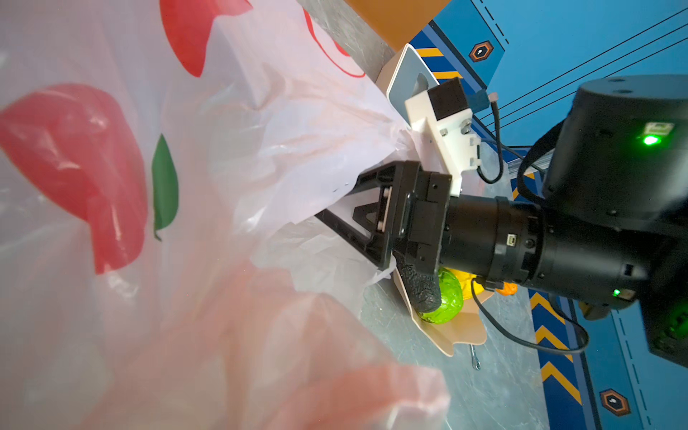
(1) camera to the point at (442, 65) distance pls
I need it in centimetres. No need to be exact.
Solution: approx. 57 centimetres
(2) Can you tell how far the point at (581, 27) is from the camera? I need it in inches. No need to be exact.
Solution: approx. 19 inches
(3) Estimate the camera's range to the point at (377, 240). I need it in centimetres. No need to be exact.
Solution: approx. 16 centimetres
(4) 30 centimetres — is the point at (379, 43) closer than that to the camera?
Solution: no
